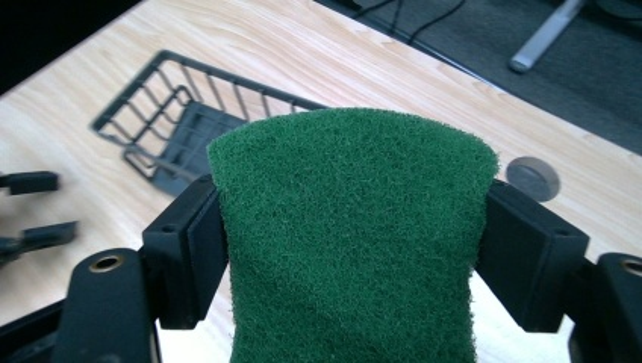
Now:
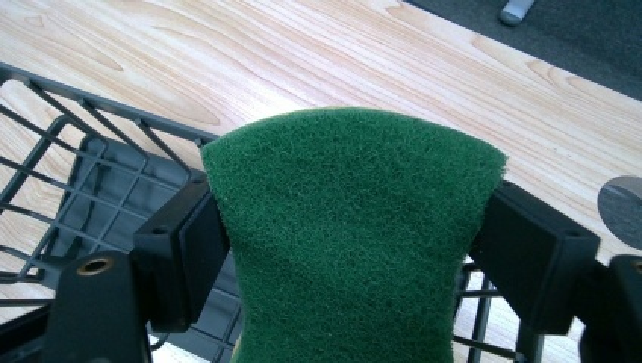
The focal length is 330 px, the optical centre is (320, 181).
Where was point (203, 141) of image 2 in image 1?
[263, 92]
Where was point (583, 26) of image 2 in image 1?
[588, 78]
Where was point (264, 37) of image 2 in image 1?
[299, 55]
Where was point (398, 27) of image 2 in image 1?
[389, 55]
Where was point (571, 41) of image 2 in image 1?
[575, 90]
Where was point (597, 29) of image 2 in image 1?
[600, 81]
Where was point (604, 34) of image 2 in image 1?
[607, 86]
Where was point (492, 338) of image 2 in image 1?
hidden
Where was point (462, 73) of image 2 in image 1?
[428, 86]
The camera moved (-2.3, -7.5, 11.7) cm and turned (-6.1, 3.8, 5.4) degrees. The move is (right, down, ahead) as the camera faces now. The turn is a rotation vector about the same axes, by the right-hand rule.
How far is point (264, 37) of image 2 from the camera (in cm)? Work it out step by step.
In image 1: (299, 55)
Lens distortion: small
With the camera's turn undone = (299, 55) rotated by (6.1, -3.8, -5.4) degrees = (261, 16)
Parallax in y = 16 - 37 = -21 px
Pixels from centre = 16 - 181 = -165 px
Depth = (focal length * move down - pixels from centre * move ahead) / parallax = (330 * (-7.5) - (-165) * 11.7) / (-21) = (-2475 - (-1930.5)) / (-21) = -544.5 / (-21) = 25.9 cm
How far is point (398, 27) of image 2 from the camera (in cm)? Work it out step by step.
In image 1: (389, 55)
Lens distortion: small
With the camera's turn undone = (389, 55) rotated by (6.1, -3.8, -5.4) degrees = (355, 9)
Parallax in x = 355 - 398 = -43 px
Pixels from centre = 355 - 320 = 35 px
Depth = (focal length * move right - pixels from centre * move ahead) / parallax = (330 * (-2.3) - 35 * 11.7) / (-43) = (-759 - 409.5) / (-43) = -1168.5 / (-43) = 27.2 cm
